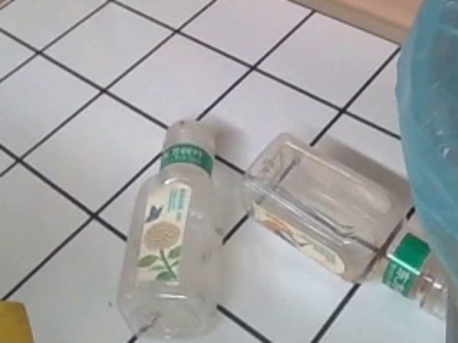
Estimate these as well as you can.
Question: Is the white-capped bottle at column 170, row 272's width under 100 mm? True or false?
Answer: True

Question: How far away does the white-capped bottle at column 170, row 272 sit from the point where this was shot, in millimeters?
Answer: The white-capped bottle at column 170, row 272 sits about 433 mm away.

